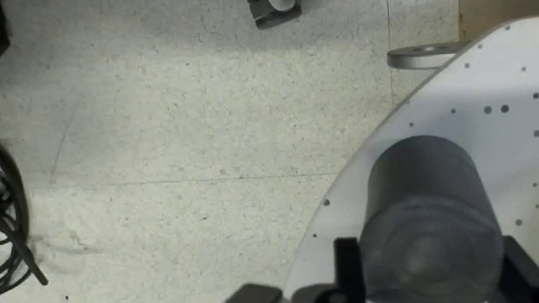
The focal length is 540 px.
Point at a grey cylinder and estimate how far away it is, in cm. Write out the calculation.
Location: (432, 236)
Opposite edges: (364, 228), (499, 228)
Size in pixels = 499 − 364 = 135 px
Real size ≈ 3.8 cm
Distance = focal length × real size / size in pixels = 540 × 3.8 / 135 = 15.2 cm
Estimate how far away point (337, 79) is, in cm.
77.0
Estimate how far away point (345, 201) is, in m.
0.23
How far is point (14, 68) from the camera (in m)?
0.83
